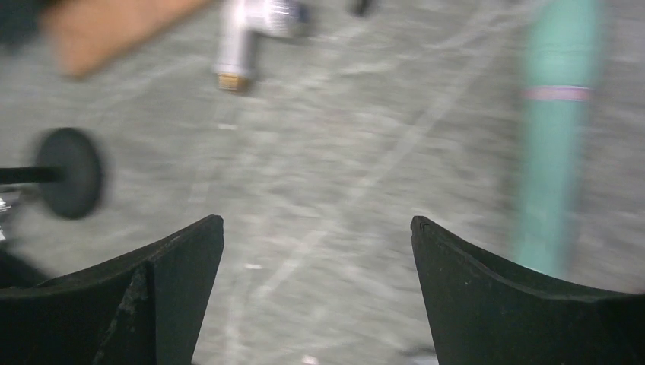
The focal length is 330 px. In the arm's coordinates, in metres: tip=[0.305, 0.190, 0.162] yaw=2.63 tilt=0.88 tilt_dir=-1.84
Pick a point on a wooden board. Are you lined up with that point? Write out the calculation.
Wooden board: at (95, 28)
Where the gripper would land if lowered straight down: (370, 197)
Gap right in the picture ≈ -0.302 m
Gap up in the picture ≈ 0.183 m
Picture right, in the arm's axes = (cos(yaw), sin(yaw)) = (cos(2.63), sin(2.63)) = (-0.872, 0.490)
Picture up, in the arm's axes = (-sin(yaw), cos(yaw)) = (-0.490, -0.872)
Move = gap right * picture right + gap up * picture up = -0.302 * (-0.872, 0.490) + 0.183 * (-0.490, -0.872) = (0.174, -0.308) m
Goal = tip + move = (0.305, 0.190) + (0.174, -0.308) = (0.479, -0.118) m
Distance to move = sqrt(0.174^2 + (-0.308)^2) = 0.354 m
Lined up (within 0.02 m)? 0.354 >= 0.02, so no
